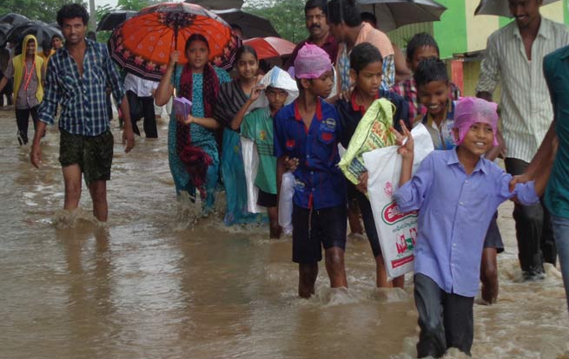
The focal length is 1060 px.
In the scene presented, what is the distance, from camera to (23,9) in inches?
2886

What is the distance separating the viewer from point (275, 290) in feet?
21.7

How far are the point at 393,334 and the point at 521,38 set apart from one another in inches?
75.9

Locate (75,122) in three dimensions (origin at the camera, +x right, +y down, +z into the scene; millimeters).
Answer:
(-1661, -451, 8358)

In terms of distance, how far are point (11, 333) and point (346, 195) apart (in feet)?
6.50

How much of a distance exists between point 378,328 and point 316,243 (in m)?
0.60

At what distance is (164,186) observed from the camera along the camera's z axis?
1136 centimetres

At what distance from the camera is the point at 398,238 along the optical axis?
495 centimetres

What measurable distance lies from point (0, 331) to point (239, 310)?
1.35m

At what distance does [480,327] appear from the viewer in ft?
18.0

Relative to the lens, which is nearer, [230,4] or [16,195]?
[16,195]

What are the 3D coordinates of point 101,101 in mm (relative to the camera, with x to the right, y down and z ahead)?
(-1462, -620, 8408)

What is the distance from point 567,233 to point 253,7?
2555 centimetres

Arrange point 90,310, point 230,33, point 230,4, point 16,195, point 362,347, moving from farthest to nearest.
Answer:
point 230,4
point 16,195
point 230,33
point 90,310
point 362,347

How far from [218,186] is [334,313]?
330 cm

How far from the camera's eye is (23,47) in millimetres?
14032

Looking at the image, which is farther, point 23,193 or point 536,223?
point 23,193

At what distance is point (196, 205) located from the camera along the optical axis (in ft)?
29.9

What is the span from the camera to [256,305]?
6.27 meters

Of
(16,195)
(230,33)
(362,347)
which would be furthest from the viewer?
(16,195)

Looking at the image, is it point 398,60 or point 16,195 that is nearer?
point 398,60

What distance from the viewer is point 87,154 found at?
27.6ft

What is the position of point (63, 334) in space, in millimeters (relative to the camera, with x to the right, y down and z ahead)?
(-1197, 841, 5724)
